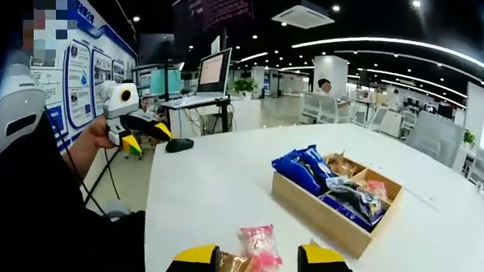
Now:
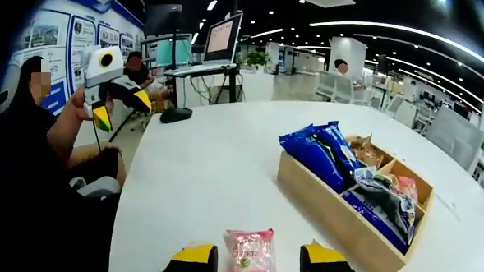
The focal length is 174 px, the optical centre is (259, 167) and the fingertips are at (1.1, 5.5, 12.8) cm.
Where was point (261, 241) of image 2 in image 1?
[265, 232]
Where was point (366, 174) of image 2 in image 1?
[337, 181]
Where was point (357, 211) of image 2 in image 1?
[331, 207]
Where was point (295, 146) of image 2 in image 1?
[283, 167]
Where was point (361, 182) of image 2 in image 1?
[331, 187]
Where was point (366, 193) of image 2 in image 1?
[337, 194]
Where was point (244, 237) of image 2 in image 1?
[252, 231]
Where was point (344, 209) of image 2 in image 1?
[322, 208]
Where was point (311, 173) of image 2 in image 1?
[296, 185]
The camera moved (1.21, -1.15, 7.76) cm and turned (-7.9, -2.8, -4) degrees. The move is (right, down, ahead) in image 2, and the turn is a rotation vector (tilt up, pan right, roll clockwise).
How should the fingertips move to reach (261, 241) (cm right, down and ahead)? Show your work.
Match in image 1: (265, 232)
Lens distortion: small
Corrected for the turn = (265, 232) rotated by (7.9, 2.8, 4) degrees = (270, 207)
Parallax in y = 207 - 241 = -34 px
Pixels from centre = 207 - 167 = 40 px
Depth = (focal length * move down - pixels from centre * move ahead) / parallax = (174 * (-1.15) - 40 * 7.76) / (-34) = (-200.1 - 310.4) / (-34) = -510.5 / (-34) = 15.0 cm
Right of the camera: about 0.2 cm
Down from the camera: about 6.8 cm
From the fingertips = (right, down, depth) - fingertips = (0.2, 6.8, 15.0) - (1.1, 5.5, 12.8) = (-0.9, 1.3, 2.2) cm
Between the fingers? no
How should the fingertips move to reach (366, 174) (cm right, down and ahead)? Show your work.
Match in image 1: (337, 181)
Lens distortion: too large to triangulate
Depth: about 17.9 cm
Right of the camera: about 12.8 cm
Down from the camera: about 0.8 cm
From the fingertips = (right, down, depth) - fingertips = (12.8, 0.8, 17.9) - (1.1, 5.5, 12.8) = (11.7, -4.7, 5.1) cm
Between the fingers? no
